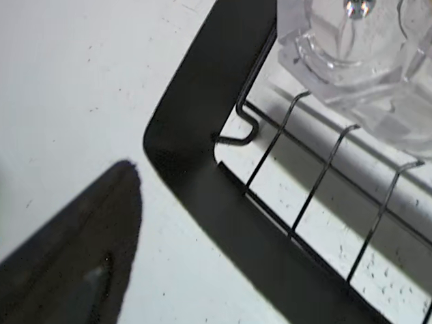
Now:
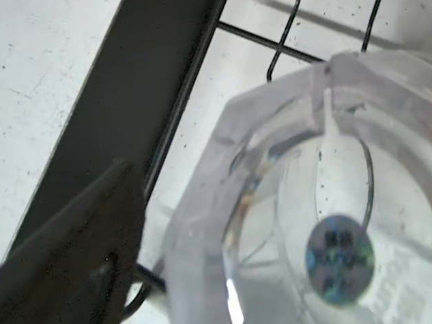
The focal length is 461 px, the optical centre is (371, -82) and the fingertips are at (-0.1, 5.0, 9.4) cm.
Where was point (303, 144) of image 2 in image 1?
out of view
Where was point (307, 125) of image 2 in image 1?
out of view
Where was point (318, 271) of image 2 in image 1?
[349, 7]
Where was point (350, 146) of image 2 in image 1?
out of view
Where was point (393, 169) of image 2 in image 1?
out of view
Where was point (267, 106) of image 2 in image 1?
out of view
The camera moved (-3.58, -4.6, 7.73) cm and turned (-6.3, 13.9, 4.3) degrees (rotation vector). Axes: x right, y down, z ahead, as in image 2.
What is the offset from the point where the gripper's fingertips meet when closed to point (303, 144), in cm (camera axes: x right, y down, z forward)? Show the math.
Same point in image 1: out of view, so can't triangulate
Depth ≈ 8.7 cm
Right of the camera ≈ -1.3 cm
Down from the camera ≈ 4.0 cm
From the fingertips = (right, down, depth) − fingertips = (-1.3, 4.0, 8.7) − (-0.1, 5.0, 9.4) = (-1.2, -1.0, -0.7) cm
Would the fingertips close on that exact spot? maybe
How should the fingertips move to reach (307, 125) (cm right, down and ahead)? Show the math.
Same point in image 1: out of view, so can't triangulate
Depth ≈ 8.7 cm
Right of the camera ≈ -1.2 cm
Down from the camera ≈ 3.7 cm
From the fingertips = (right, down, depth) − fingertips = (-1.2, 3.7, 8.7) − (-0.1, 5.0, 9.4) = (-1.1, -1.3, -0.7) cm
Would the fingertips close on that exact spot? maybe
